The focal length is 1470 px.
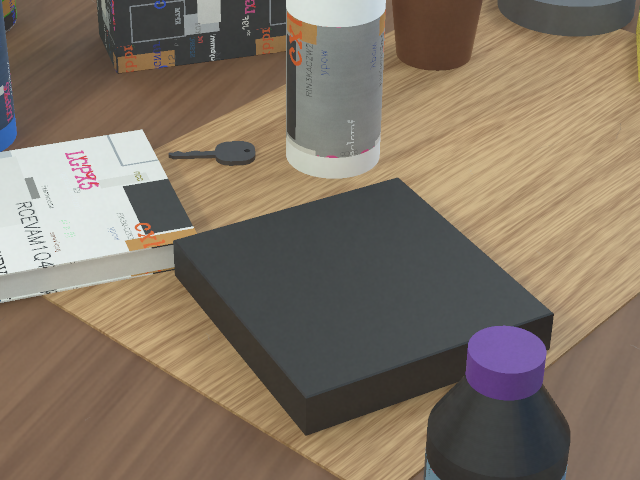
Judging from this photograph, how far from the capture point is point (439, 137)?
96.3cm

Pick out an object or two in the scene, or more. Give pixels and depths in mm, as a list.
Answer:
- bottle [498, 415]: 562 mm

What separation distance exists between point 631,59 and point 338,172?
27.3cm

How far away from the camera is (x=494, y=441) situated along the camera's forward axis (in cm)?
56.3

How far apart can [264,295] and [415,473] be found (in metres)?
0.13

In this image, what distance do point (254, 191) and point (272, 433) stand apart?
22.5cm

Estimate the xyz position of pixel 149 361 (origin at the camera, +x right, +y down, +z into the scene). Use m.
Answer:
(-0.088, 0.063, 0.765)

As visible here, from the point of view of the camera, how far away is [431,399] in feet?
2.43

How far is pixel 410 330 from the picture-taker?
747mm

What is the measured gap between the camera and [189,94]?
1.01m

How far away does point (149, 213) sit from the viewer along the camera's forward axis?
84.8 centimetres

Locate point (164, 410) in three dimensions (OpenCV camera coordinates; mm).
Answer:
(-77, 85, 733)

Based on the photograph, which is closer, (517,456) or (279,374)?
(517,456)

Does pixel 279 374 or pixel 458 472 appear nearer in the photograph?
pixel 458 472

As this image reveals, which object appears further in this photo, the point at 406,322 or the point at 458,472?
the point at 406,322

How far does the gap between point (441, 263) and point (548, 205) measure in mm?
127

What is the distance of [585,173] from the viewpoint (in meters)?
0.93

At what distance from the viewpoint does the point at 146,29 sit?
3.363ft
